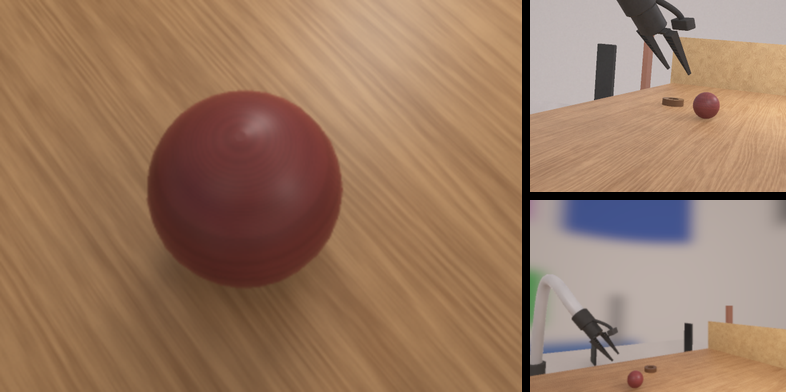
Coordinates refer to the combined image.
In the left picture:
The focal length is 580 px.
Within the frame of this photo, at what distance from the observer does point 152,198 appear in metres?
0.18

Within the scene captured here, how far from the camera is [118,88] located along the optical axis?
0.26 metres

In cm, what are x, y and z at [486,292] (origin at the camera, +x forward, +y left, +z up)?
(21.8, -8.5, -3.7)

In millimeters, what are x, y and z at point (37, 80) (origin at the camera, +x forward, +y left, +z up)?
(267, 102, 52)

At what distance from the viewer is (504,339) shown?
0.21 metres

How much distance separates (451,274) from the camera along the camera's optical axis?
0.726 ft

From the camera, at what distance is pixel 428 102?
0.26 meters

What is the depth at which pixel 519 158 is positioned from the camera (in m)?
0.24

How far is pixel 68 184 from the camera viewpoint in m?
0.24

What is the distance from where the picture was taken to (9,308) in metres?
0.22
